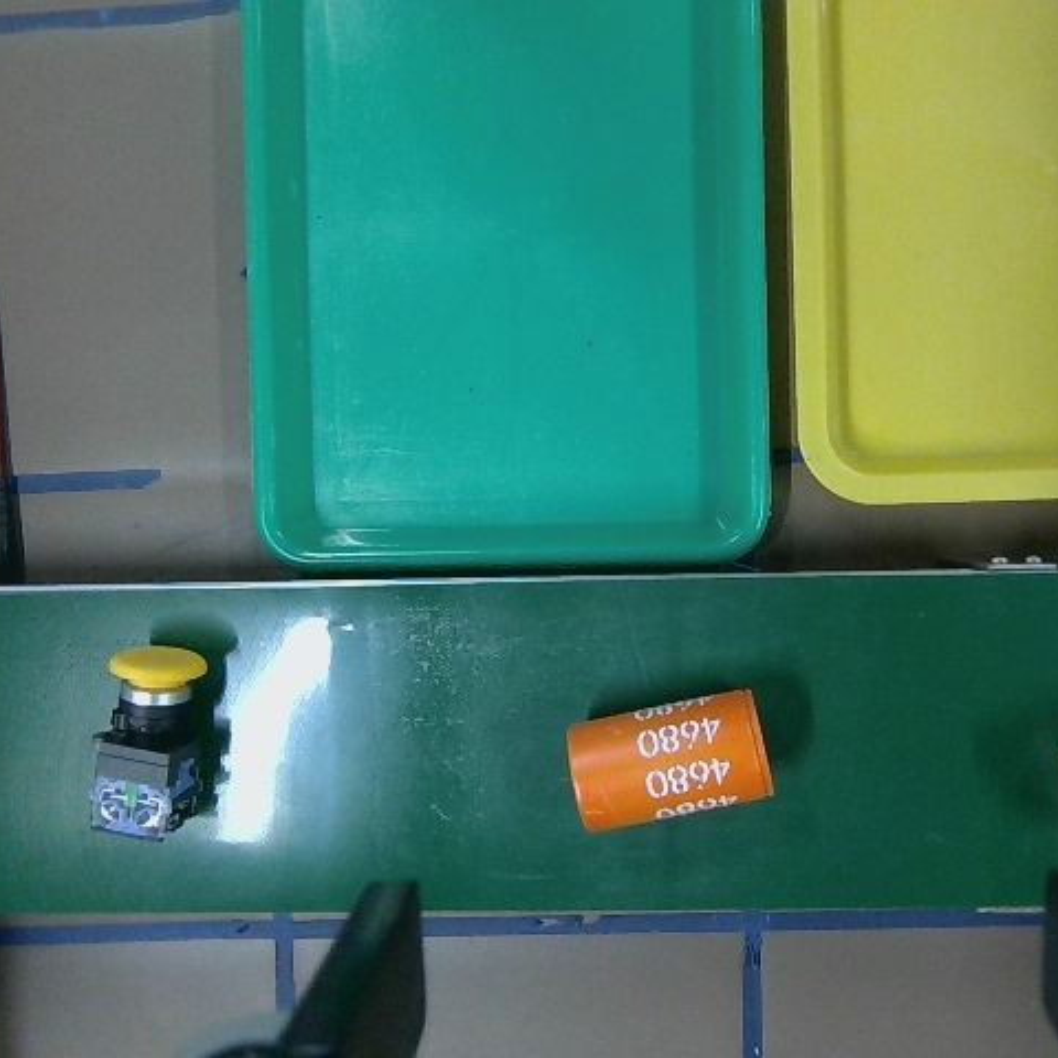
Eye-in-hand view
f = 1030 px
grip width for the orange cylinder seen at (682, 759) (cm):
4.6
